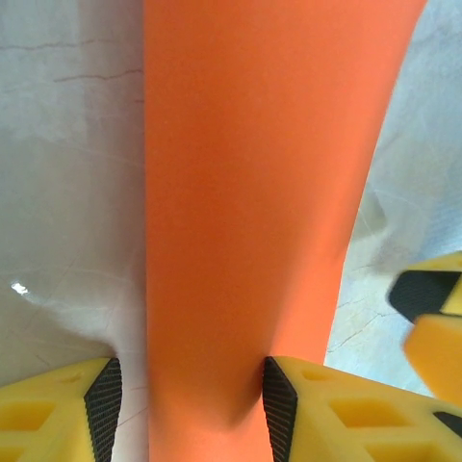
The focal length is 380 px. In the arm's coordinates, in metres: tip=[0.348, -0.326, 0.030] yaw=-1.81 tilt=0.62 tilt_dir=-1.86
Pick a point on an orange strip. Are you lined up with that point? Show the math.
Orange strip: pixel (268, 93)
Spot straight below the gripper: (180, 365)
Error right in the picture ~ 0.023 m
Error up in the picture ~ 0.063 m
Picture right, in the arm's axes = (cos(yaw), sin(yaw)) = (cos(-1.81), sin(-1.81)) = (-0.237, -0.972)
Picture up, in the arm's axes = (-sin(yaw), cos(yaw)) = (0.972, -0.237)
Move = error right * picture right + error up * picture up = 0.023 * (-0.237, -0.972) + 0.063 * (0.972, -0.237) = (0.056, -0.037) m
New position = tip + move = (0.348, -0.326) + (0.056, -0.037) = (0.404, -0.363) m
Length of the move = sqrt(0.056**2 + (-0.037)**2) = 0.067 m
Lined up (within 0.02 m)? 0.067 >= 0.02, so no
